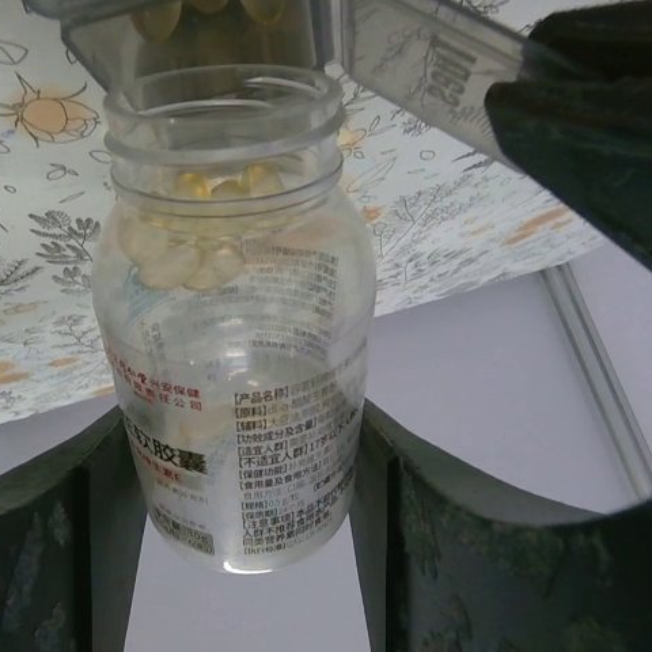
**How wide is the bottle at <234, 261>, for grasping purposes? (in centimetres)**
4.4 centimetres

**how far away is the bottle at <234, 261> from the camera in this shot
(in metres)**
0.072 metres

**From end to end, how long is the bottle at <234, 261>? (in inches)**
3.6 inches

